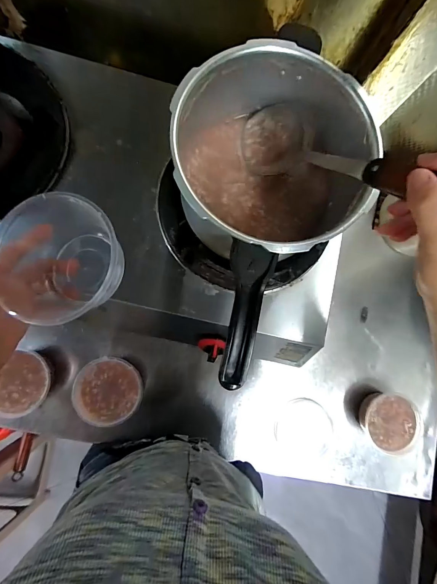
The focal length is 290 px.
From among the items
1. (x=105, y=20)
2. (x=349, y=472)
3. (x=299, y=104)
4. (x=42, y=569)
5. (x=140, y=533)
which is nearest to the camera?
(x=42, y=569)

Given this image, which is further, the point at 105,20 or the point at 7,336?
the point at 105,20

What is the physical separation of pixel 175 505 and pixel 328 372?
18.86 inches

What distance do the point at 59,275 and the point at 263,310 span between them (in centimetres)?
30.5

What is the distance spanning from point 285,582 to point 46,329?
533mm

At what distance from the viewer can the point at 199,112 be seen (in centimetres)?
35.4

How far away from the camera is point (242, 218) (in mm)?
409

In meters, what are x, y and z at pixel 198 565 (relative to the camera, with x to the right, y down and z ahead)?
(-0.014, 0.196, 0.218)

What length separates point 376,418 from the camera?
1.852 ft

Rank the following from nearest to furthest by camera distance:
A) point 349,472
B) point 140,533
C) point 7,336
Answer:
point 140,533, point 7,336, point 349,472

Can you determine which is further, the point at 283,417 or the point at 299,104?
the point at 283,417

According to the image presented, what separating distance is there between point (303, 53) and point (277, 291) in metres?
0.321

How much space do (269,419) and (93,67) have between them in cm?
71.8

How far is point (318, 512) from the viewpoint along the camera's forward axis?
128.8 centimetres

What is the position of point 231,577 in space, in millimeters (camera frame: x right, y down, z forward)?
(9, 201, 214)

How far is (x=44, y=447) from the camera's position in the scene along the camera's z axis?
1.284 metres

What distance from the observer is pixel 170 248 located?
0.481m

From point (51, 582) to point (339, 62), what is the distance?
66.6 centimetres

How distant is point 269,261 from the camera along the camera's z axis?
12.16 inches

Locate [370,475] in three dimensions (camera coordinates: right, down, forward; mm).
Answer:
(318, 380, 612)

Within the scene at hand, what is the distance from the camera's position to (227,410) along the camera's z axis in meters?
0.591

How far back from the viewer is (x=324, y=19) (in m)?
0.381

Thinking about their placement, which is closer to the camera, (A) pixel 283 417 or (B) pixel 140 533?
(B) pixel 140 533
